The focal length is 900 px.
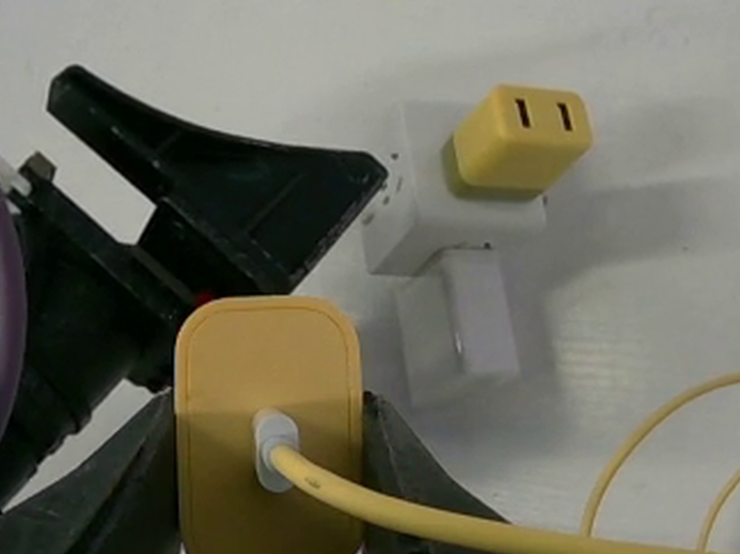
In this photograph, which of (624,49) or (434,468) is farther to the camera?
(624,49)

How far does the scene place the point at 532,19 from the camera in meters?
0.454

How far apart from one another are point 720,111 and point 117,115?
26.1cm

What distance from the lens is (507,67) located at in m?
0.454

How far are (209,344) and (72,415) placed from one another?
178mm

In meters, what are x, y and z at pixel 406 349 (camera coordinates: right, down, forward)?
(0.017, 0.035, 0.433)

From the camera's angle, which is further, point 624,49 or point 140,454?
point 624,49

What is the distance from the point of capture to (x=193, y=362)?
13.2 centimetres

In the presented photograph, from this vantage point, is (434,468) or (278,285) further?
(278,285)

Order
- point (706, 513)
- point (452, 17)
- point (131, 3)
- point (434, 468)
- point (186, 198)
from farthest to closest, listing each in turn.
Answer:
point (131, 3) > point (452, 17) > point (706, 513) > point (186, 198) > point (434, 468)

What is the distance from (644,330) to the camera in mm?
392

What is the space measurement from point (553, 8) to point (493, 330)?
17.4 cm

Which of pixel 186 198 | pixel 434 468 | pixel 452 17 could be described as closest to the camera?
pixel 434 468

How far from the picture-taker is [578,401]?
1.301ft

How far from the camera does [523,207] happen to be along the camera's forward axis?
14.44 inches

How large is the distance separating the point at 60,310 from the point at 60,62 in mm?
383

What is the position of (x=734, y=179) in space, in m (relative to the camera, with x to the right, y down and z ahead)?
(0.153, -0.041, 0.392)

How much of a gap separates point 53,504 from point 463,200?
11.20 inches

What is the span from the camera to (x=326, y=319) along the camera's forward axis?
0.440 ft

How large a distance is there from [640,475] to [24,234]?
261 mm

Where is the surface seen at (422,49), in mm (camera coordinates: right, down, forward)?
(27, -119, 479)

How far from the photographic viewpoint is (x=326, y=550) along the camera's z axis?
0.136m

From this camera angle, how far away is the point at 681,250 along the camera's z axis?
39.4 cm
